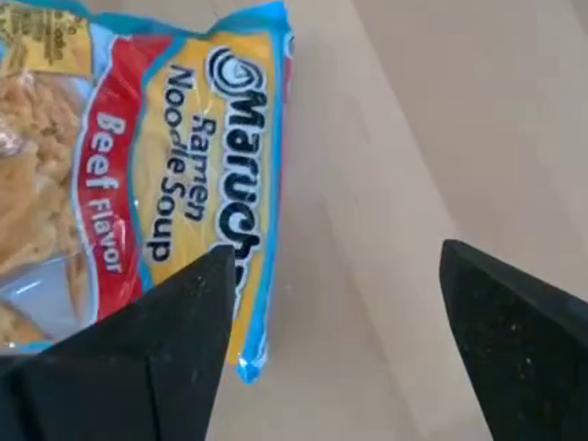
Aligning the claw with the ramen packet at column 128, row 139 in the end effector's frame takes 6.3 centimeters left and 2.2 centimeters up.
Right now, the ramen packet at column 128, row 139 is 8.0 centimeters from the gripper tips.
